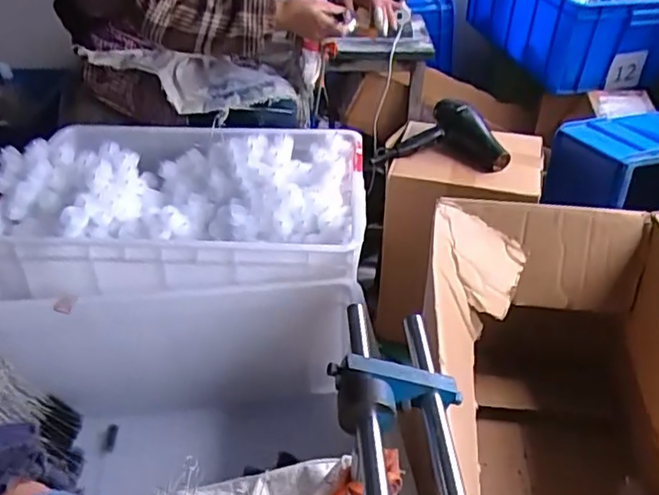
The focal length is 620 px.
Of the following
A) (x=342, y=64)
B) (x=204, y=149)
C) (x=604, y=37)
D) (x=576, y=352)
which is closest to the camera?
(x=576, y=352)

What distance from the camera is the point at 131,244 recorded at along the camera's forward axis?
942 mm

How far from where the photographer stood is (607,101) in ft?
5.52

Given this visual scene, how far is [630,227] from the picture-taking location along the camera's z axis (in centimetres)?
88.3

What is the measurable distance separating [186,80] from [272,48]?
20.2 cm

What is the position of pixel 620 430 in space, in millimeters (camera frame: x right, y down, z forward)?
(404, 254, 862)

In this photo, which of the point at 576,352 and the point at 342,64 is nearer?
the point at 576,352

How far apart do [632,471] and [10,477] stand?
0.80 m

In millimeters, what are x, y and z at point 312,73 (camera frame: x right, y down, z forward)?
(-36, -370, 1315)

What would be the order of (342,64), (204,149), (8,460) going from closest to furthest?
(8,460) < (204,149) < (342,64)

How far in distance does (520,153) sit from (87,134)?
35.66 inches

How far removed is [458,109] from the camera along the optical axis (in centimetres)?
131.7

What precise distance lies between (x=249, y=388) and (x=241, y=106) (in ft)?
1.94

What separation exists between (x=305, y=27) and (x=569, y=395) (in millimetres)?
824

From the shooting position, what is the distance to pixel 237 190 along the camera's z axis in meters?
1.04

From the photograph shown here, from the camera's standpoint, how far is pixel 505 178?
49.00 inches

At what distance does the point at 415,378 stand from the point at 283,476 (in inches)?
6.73

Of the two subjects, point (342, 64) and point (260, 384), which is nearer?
point (260, 384)

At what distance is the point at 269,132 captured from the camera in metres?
1.19

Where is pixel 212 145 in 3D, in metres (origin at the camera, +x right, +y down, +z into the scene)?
(-0.213, -0.185, 1.112)

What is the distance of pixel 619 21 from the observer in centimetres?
155.0

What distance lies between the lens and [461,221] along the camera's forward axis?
89.2 cm

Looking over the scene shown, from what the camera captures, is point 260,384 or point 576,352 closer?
point 576,352
